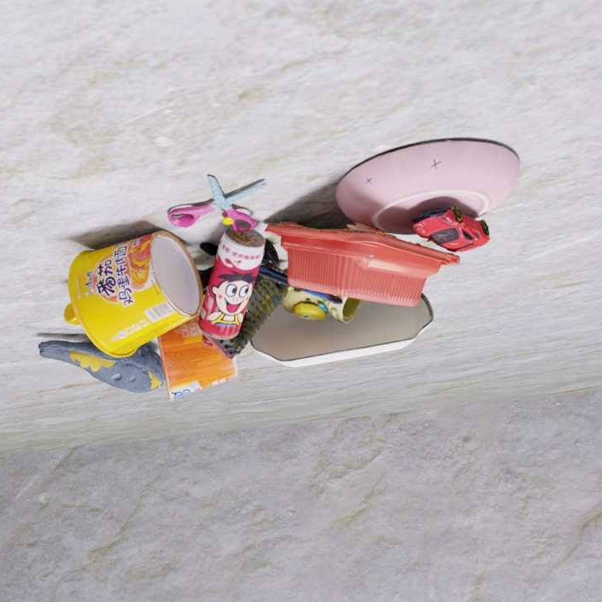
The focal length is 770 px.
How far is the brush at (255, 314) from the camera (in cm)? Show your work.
Opposite edges: (279, 282), (218, 348)
Actual size parallel to the image plane ≈ 12.1 cm
Size in pixels = √((279 − 218)² + (348 − 282)²) = 90 px
Distance = focal length × actual size / size in pixels = 770 × 12.1 / 90 = 103.5 cm
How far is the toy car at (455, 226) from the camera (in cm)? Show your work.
Opposite edges: (421, 214), (483, 245)
Actual size parallel to the image plane ≈ 7.3 cm
Size in pixels = √((483 − 421)² + (245 − 214)²) = 69 px
Distance = focal length × actual size / size in pixels = 770 × 7.3 / 69 = 81.5 cm
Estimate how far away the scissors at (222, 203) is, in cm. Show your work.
Opposite edges: (167, 214), (258, 222)
Actual size parallel to the image plane ≈ 9.8 cm
Size in pixels = √((258 − 167)² + (222 − 214)²) = 91 px
Distance = focal length × actual size / size in pixels = 770 × 9.8 / 91 = 82.9 cm
